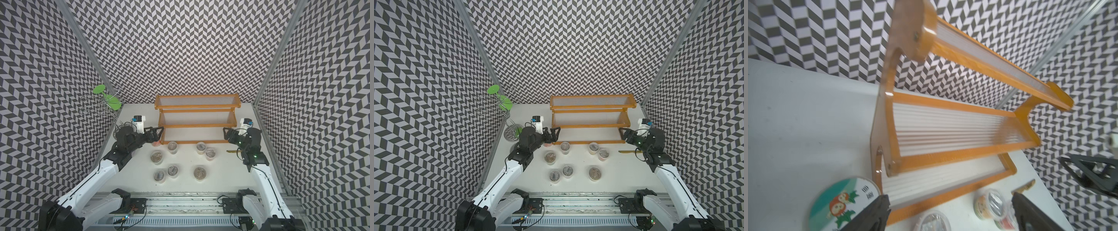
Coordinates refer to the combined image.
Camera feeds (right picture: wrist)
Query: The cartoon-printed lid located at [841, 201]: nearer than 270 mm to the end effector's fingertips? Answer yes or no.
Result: Yes
